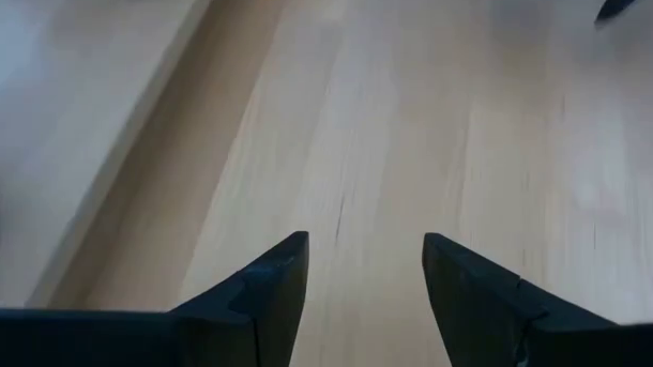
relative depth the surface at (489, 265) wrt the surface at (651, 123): -11.7 cm
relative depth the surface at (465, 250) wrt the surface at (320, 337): -7.4 cm
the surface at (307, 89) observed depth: 21.0 cm
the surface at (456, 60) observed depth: 21.5 cm
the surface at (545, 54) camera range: 21.5 cm
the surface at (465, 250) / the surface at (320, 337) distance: 10.0 cm
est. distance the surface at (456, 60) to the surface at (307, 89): 9.5 cm
